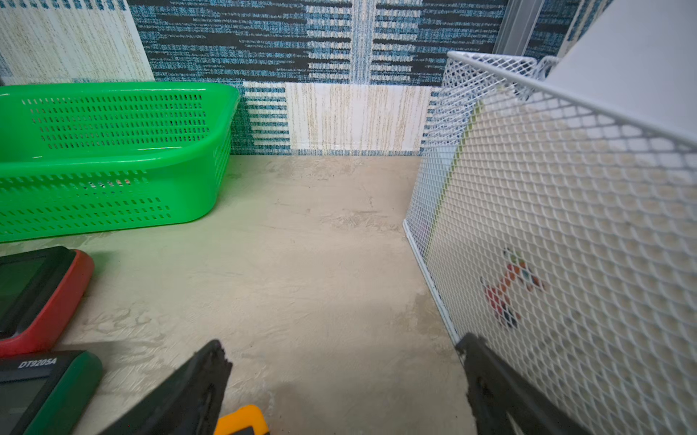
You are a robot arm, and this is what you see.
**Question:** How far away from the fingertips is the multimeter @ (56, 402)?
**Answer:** That's about 189mm.

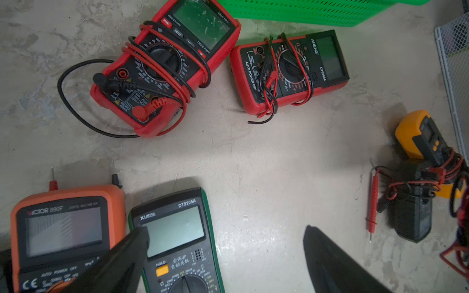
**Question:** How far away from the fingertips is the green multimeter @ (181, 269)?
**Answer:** That's about 123mm.

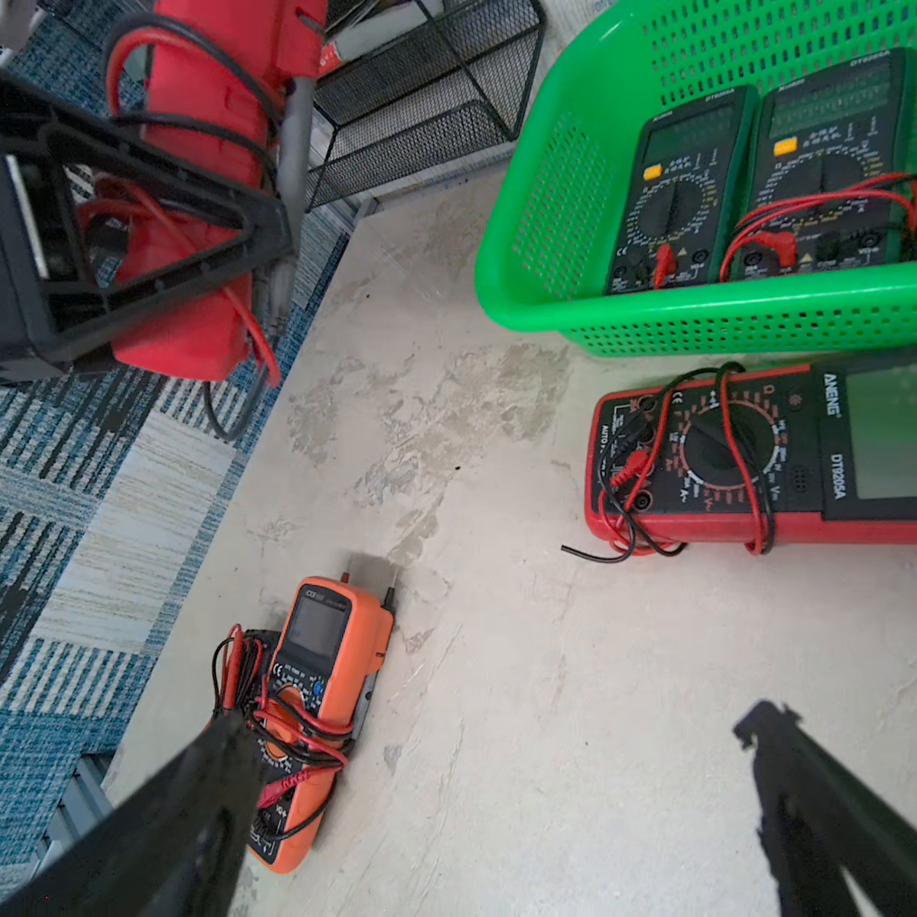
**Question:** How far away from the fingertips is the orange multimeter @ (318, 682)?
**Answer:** That's about 314mm.

